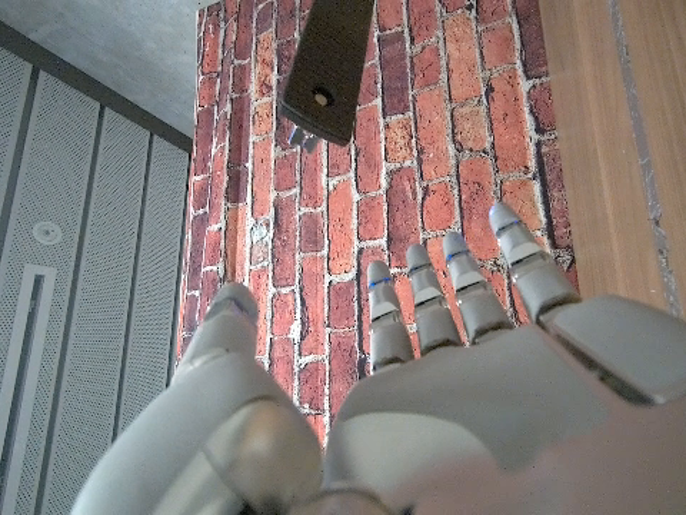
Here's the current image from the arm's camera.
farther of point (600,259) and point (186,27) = point (186,27)
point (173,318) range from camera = 157.1 cm
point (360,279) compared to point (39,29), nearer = point (360,279)
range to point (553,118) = 51.9 cm
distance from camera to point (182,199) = 169.8 cm
